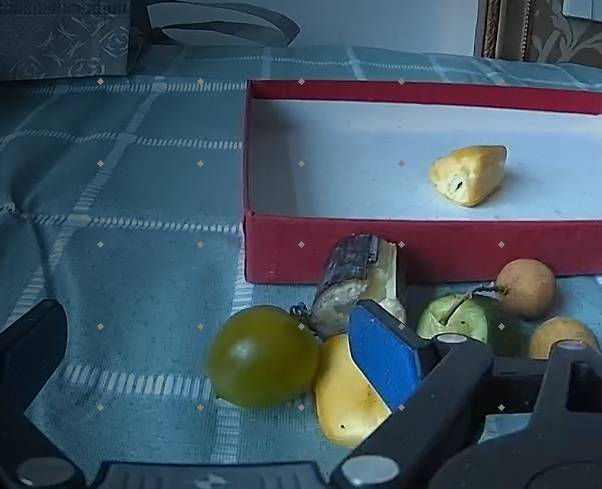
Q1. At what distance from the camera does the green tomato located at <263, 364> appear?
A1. approx. 0.168 m

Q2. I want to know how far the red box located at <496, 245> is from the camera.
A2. approx. 0.230 m

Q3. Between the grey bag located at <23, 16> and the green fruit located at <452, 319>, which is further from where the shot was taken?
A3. the grey bag

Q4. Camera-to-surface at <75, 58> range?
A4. approx. 0.431 m

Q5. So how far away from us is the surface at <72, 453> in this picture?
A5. approx. 0.155 m

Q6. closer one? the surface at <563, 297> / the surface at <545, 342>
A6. the surface at <545, 342>

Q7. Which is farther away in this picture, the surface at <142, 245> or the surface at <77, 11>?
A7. the surface at <77, 11>

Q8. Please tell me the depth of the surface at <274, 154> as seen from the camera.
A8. approx. 0.339 m

